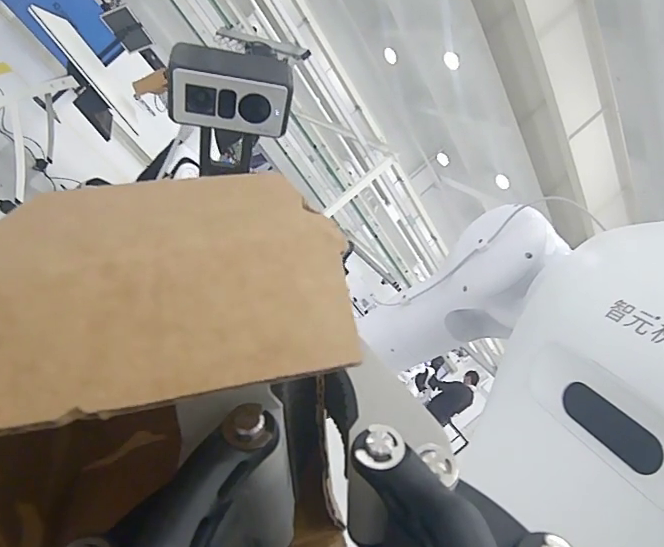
(1) distance from camera to point x=630, y=458?
Solution: 0.244 meters
(2) Which has the lower depth value, point x=31, y=317 or point x=623, y=110?
Solution: Point x=31, y=317
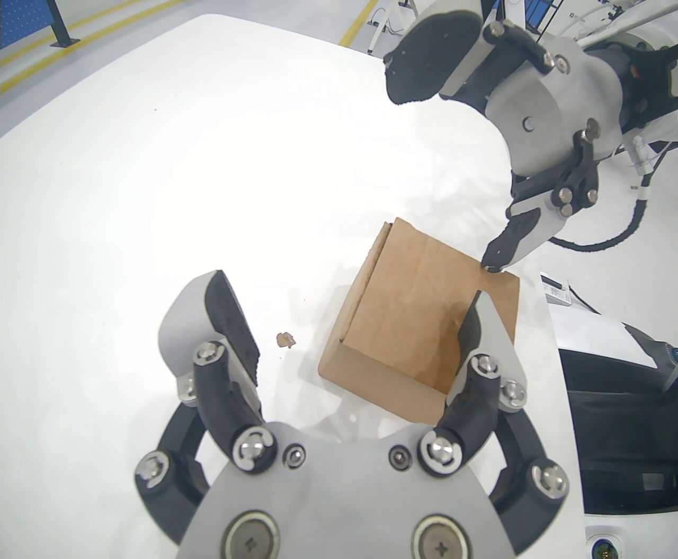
(3) distance from camera to the tiny brown scrap at x=287, y=339?
Solution: 0.184 meters
(4) Which has the lower depth value, the carton at x=418, y=311 or point x=589, y=218?
Solution: The carton at x=418, y=311
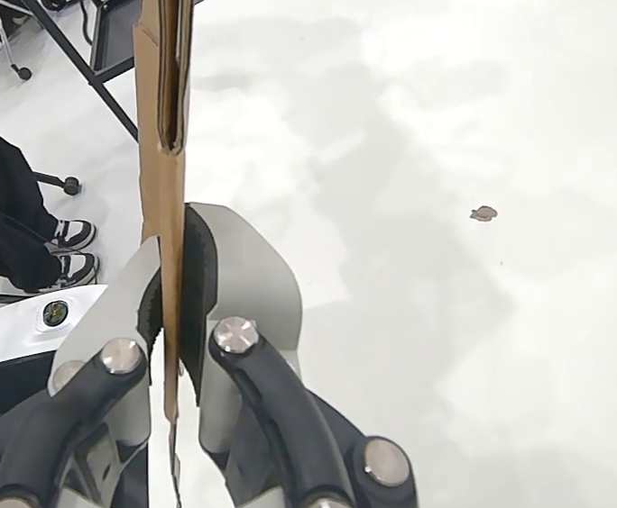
(5) distance from camera to the tiny brown scrap at x=484, y=213?
Solution: 0.315 meters
(6) Which has the lower depth value, point x=257, y=474 or point x=566, y=301?
Solution: Point x=257, y=474
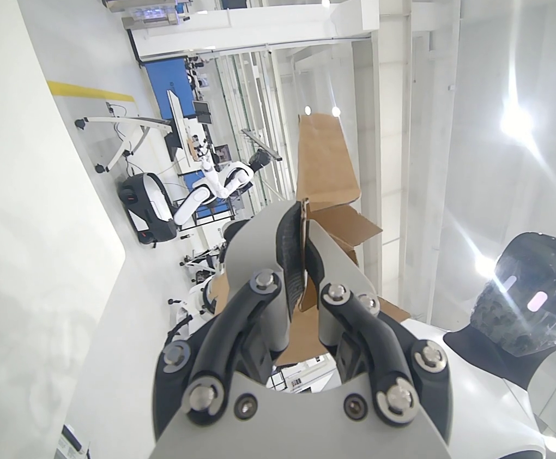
(7) distance from camera to point x=342, y=269?
Solution: 0.099 meters
(8) Which has the lower depth value, point x=349, y=289 or point x=491, y=424?
Solution: Point x=349, y=289
